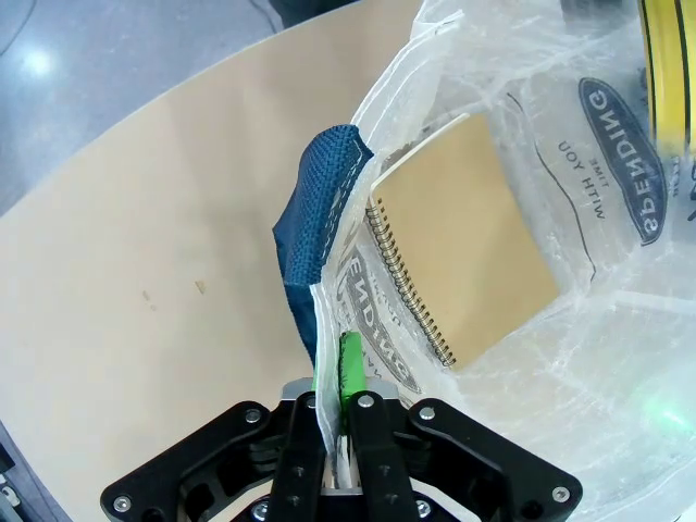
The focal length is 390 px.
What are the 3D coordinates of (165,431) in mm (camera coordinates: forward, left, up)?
(362, 201, -160)

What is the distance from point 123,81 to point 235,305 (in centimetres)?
116.1

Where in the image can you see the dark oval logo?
(626,151)

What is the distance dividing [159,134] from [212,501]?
0.355m

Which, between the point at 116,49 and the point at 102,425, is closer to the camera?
the point at 102,425

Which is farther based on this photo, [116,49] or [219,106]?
[116,49]

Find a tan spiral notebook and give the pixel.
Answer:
[469,238]

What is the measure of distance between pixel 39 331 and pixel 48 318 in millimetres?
22

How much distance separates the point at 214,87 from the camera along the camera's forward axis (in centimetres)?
33.9

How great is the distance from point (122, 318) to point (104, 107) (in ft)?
3.591

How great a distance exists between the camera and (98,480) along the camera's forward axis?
35.2 cm

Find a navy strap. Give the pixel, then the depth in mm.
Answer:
(322, 201), 118 mm

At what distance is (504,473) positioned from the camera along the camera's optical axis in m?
0.083

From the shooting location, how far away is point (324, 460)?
9.1 cm

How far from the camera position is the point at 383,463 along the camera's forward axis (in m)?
0.086

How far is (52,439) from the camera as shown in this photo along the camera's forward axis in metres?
0.342

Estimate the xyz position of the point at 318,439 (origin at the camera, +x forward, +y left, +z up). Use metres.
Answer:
(0.097, 0.010, -0.042)

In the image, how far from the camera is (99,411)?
350 millimetres

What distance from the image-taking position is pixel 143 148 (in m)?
0.336
